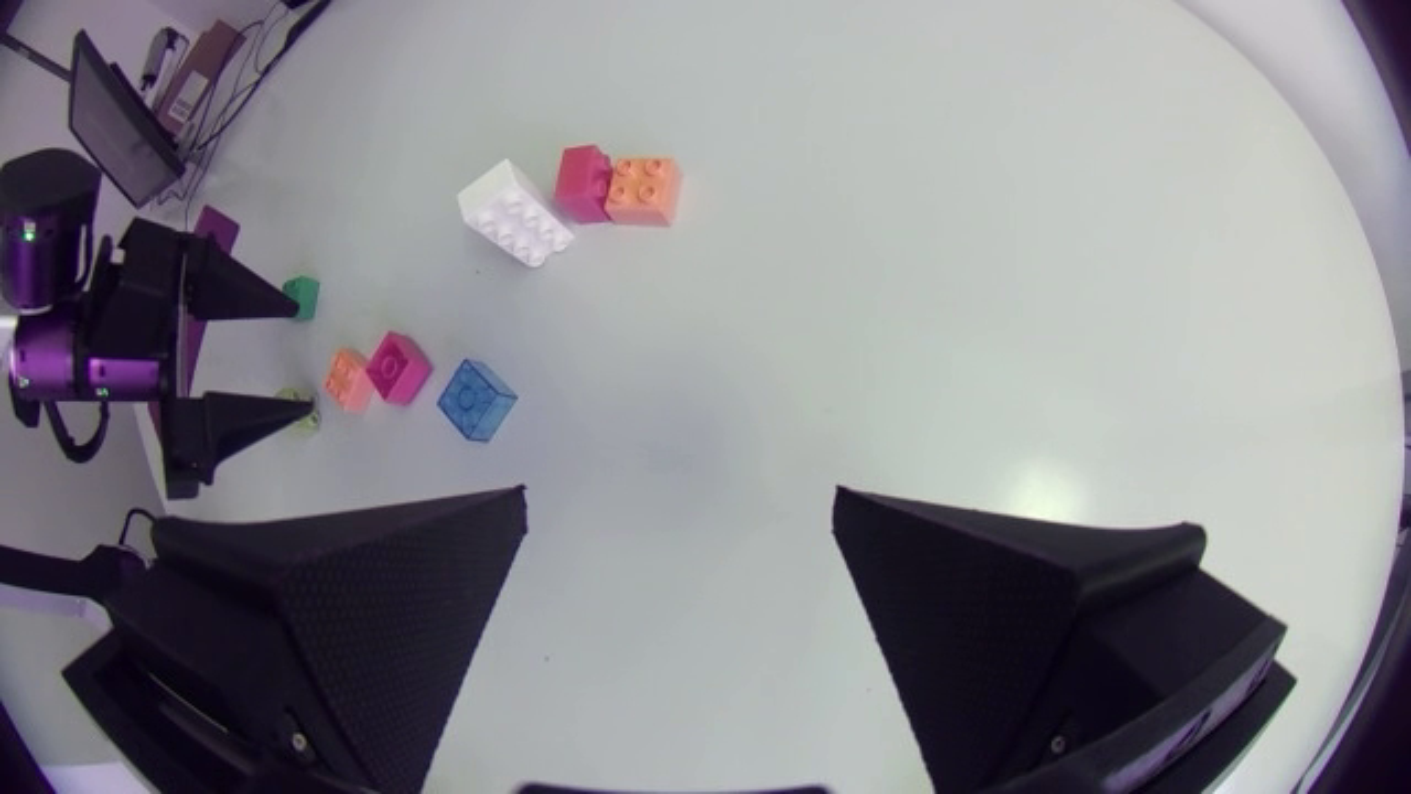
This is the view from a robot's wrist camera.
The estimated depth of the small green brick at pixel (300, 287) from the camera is 30.5 centimeters.
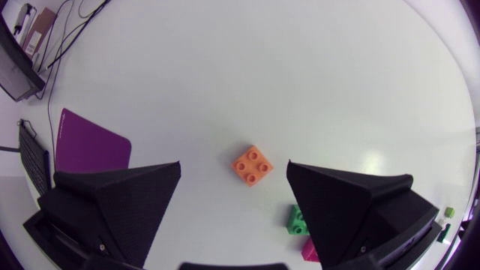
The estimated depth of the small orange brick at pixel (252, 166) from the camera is 16.4 centimeters.
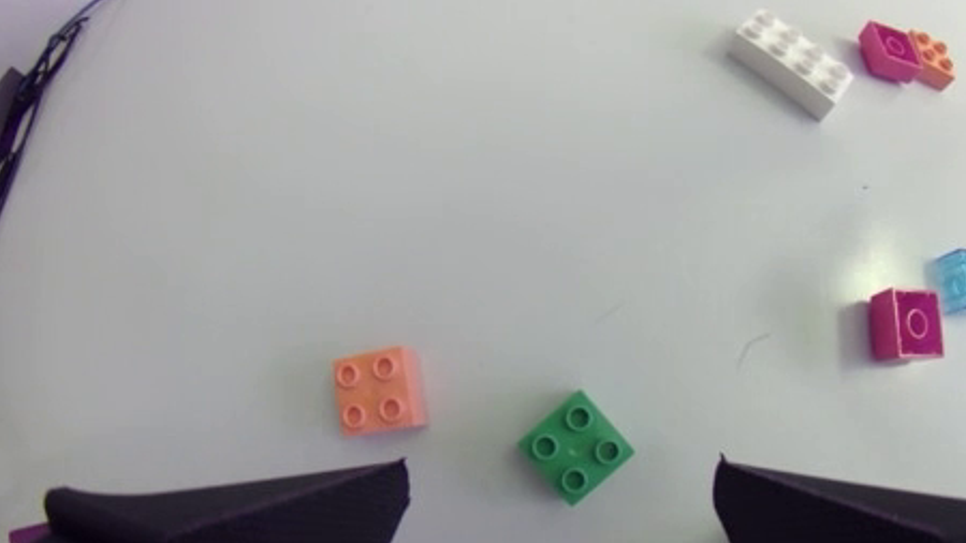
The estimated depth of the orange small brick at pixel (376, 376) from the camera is 17.5 centimeters.
